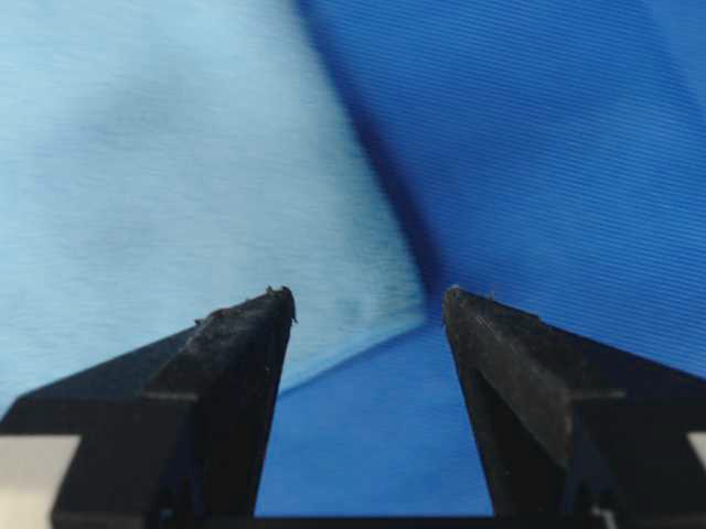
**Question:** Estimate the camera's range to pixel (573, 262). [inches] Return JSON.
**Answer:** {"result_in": 8.9}

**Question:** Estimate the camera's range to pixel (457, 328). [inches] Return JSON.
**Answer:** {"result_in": 5.5}

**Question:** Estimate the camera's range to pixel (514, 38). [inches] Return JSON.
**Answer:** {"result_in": 9.0}

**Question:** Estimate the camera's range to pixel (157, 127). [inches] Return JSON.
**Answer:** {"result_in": 9.0}

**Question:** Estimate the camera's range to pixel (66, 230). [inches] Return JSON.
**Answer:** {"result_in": 9.1}

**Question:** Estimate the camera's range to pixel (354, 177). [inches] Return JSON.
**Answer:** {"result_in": 9.0}

